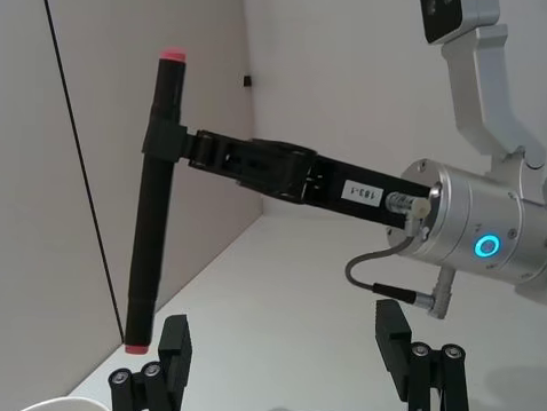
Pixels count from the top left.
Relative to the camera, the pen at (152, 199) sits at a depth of 0.213 m.
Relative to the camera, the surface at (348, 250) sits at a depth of 0.723 m.
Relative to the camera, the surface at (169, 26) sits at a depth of 0.570 m.
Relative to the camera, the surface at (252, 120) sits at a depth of 0.809 m.
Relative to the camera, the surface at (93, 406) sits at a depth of 0.290 m.
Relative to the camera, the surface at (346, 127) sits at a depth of 0.761 m.
